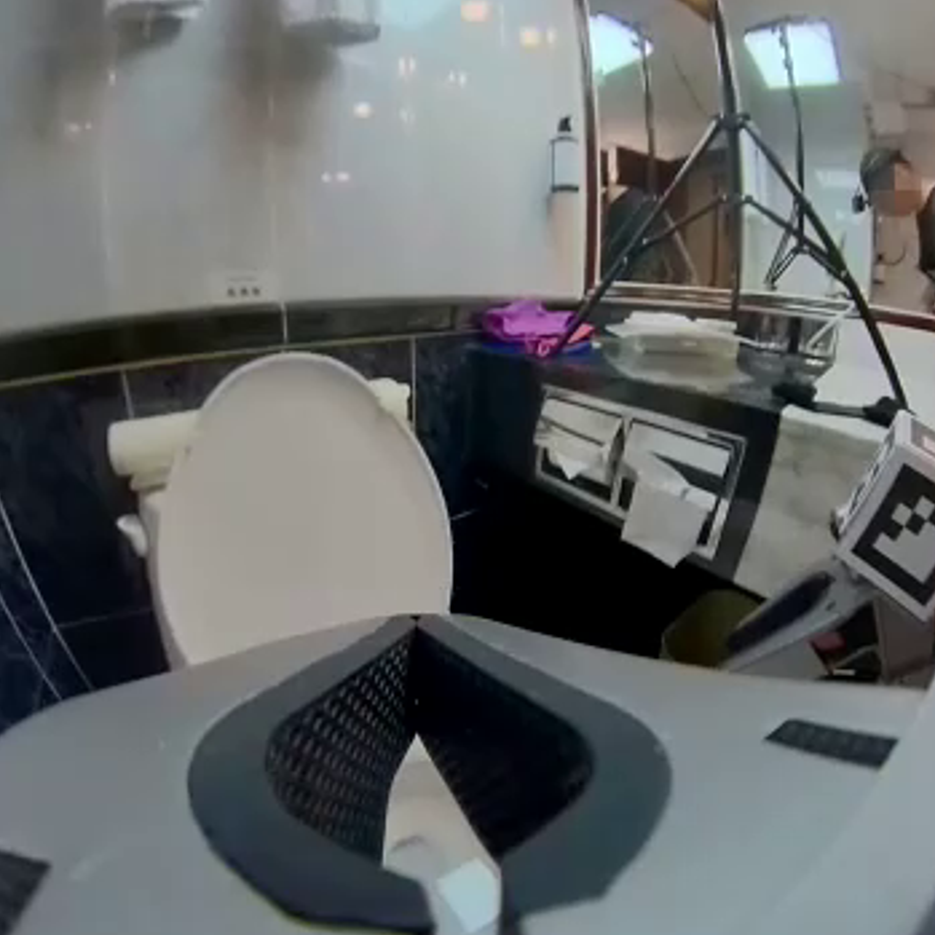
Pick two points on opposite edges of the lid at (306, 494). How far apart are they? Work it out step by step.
Real span ≈ 31.4 cm
Opposite edges: (163, 524), (430, 469)
Apparent span = √((430 - 163)² + (524 - 469)²) = 273 px
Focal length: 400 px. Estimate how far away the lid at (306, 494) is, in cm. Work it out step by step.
Depth = focal length × real span / apparent span = 400 × 31.4 / 273 = 46.0 cm
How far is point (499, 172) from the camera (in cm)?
71.7
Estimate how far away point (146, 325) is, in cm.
49.5
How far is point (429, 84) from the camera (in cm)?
60.2
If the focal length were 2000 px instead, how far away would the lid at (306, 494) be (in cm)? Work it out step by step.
Depth = focal length × real span / apparent span = 2000 × 31.4 / 273 = 230.0 cm
